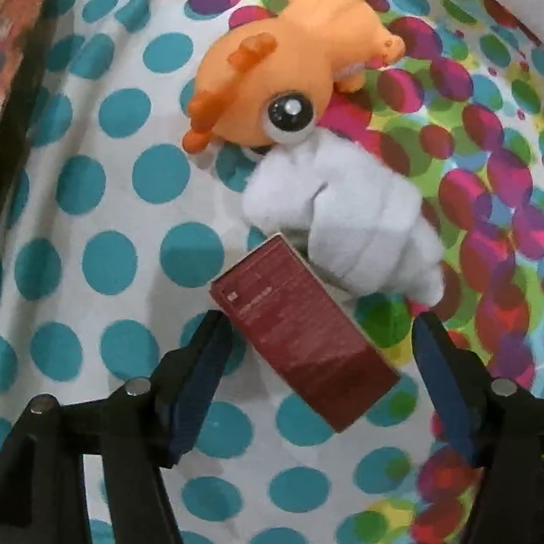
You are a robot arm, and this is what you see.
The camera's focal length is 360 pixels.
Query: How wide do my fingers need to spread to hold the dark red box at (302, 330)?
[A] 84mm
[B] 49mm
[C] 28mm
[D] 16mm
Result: [C]
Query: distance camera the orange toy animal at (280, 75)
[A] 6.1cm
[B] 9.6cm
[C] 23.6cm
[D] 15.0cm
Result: [B]
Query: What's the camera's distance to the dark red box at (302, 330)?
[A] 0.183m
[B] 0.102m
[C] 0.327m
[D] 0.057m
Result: [B]
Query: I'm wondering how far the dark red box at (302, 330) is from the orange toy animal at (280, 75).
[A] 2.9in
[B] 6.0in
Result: [A]
